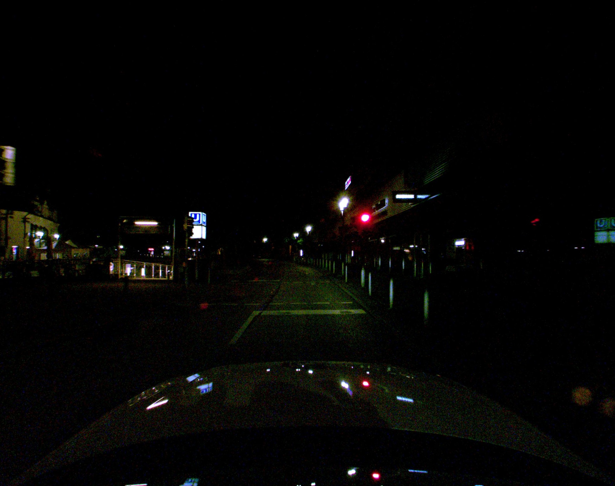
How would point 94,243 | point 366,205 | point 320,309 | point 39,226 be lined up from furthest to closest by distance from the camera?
point 94,243, point 39,226, point 366,205, point 320,309

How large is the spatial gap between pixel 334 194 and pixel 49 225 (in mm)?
50601

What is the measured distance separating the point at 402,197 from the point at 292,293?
5.57 meters

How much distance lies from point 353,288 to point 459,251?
4.16 m

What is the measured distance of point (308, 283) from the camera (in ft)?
46.6

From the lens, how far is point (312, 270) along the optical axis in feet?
80.2

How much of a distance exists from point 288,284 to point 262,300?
15.5 ft

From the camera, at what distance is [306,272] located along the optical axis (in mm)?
21394

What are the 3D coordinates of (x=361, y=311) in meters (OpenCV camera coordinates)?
(1.40, 1.73, 7.28)

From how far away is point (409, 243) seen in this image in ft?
54.2

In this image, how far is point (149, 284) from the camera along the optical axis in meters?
13.6

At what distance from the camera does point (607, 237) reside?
6293 millimetres

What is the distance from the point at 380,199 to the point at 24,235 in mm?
44960

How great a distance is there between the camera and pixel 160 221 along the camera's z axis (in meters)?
15.7

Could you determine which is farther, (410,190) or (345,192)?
(345,192)

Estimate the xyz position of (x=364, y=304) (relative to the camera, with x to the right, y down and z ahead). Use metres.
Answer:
(1.63, 1.73, 8.09)

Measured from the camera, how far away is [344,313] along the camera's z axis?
7078 millimetres

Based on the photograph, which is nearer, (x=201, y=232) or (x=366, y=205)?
(x=201, y=232)

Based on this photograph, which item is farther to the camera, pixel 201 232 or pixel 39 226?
pixel 39 226

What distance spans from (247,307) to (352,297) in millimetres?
3494

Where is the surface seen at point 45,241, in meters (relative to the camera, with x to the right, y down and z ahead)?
(-40.12, -0.21, 43.14)

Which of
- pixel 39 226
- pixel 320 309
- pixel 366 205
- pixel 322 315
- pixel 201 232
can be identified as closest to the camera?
pixel 322 315

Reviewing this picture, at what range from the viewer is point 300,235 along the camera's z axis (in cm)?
5900
